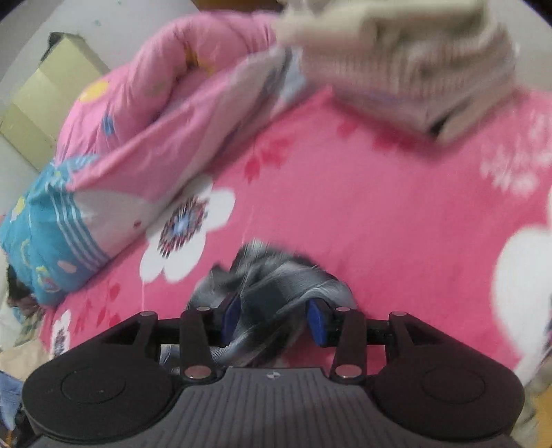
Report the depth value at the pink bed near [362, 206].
29.0 centimetres
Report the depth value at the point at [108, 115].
45.9 centimetres
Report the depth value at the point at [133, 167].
40.6 centimetres
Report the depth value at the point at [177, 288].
38.3 centimetres
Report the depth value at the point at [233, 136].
49.3 centimetres
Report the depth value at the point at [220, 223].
41.4 centimetres
